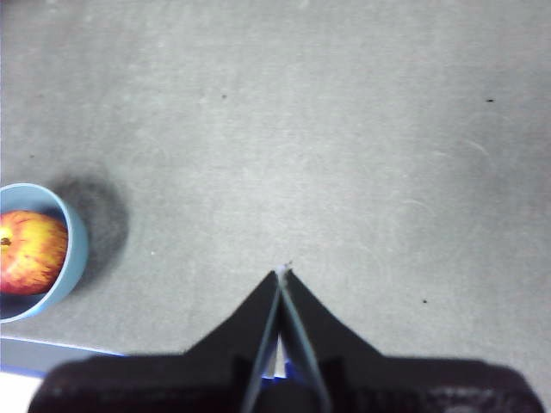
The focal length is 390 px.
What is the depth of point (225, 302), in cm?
34.4
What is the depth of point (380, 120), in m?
0.358
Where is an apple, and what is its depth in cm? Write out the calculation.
Pixel: (33, 237)
Edges: (34, 212), (34, 293)
Size in pixels = 293 - 212 = 81 px
Real size ≈ 7.0 cm
Distance from the camera = focal length × real size / size in pixels = 390 × 7.0 / 81 = 33.7 cm
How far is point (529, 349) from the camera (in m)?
0.294
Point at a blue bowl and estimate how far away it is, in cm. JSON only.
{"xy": [27, 197], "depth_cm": 36.2}
